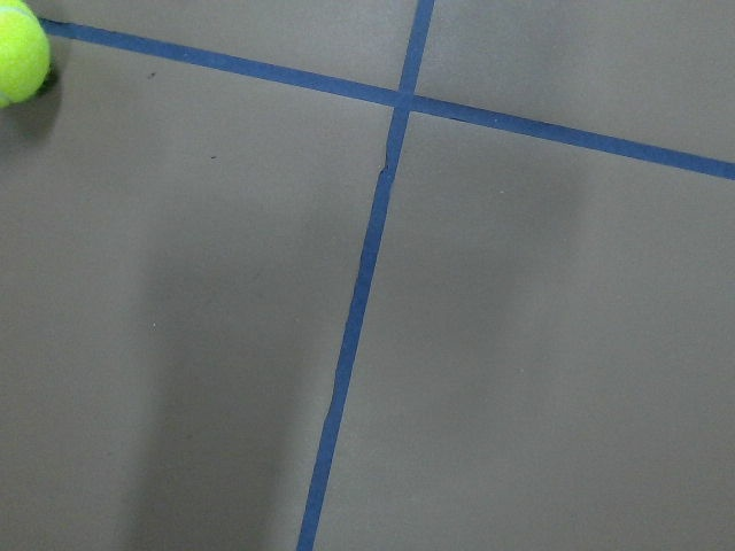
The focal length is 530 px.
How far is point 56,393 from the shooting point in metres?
0.34

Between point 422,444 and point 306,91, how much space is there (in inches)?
9.17

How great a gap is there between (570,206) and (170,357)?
10.53 inches

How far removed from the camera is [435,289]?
0.33 metres

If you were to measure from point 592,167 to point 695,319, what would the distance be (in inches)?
4.52

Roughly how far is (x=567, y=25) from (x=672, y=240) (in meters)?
0.15

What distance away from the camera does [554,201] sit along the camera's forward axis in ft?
1.08

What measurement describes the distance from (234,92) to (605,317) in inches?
10.67

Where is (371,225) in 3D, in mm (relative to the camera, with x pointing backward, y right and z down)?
(-332, 2, -30)

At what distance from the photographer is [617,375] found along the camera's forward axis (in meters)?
0.33

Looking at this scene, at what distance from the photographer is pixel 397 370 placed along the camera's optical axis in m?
0.33

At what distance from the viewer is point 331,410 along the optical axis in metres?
0.33

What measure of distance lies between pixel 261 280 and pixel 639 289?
0.773 ft

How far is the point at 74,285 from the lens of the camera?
1.098ft

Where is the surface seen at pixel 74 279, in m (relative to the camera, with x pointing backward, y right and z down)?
(-0.335, -0.186, 0.004)

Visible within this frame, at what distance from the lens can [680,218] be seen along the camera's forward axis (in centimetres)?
33.0

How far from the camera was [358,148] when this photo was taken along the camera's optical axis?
1.091ft

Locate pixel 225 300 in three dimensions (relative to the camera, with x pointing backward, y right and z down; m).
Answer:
(-0.333, -0.090, 0.017)
